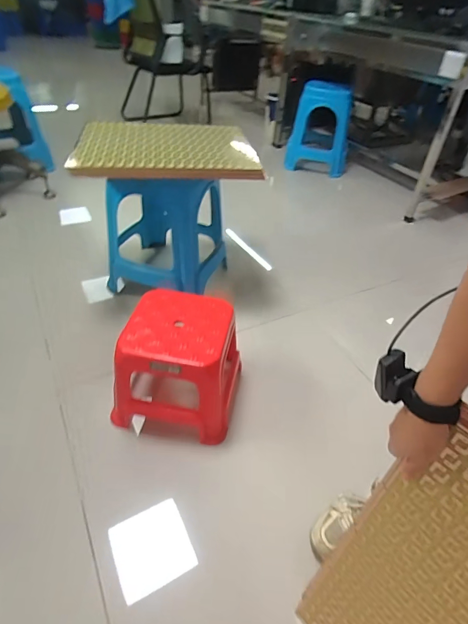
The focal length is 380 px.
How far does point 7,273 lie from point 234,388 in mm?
1340

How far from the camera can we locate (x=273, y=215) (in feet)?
6.707

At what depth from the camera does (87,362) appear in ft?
3.472

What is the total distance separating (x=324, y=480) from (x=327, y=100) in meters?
1.998

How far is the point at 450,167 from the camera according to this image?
7.940ft

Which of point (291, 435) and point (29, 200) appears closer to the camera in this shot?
point (291, 435)

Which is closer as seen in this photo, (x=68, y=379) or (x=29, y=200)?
(x=68, y=379)

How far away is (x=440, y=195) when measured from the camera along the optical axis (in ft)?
5.920

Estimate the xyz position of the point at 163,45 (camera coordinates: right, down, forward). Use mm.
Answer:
(-422, -1593, 2240)

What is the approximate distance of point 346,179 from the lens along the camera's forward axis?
217.9cm

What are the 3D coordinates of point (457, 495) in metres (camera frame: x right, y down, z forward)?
(0.268, 0.220, 0.454)

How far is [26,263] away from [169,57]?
5.060 feet

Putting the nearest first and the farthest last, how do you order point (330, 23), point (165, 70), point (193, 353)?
point (193, 353), point (330, 23), point (165, 70)

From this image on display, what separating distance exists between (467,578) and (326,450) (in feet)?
1.804

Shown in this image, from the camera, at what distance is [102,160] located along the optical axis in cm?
98.1

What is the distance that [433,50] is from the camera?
166.7 cm

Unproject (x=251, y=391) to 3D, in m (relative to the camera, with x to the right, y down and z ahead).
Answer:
(0.051, 0.225, 1.073)

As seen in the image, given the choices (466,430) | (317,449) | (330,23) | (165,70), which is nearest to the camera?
(466,430)

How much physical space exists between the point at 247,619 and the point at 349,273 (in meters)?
1.492

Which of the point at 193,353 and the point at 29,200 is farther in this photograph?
the point at 29,200

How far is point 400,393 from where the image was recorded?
435mm

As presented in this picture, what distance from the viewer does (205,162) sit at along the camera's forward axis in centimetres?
101.2

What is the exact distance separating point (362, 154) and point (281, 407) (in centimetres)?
192.3
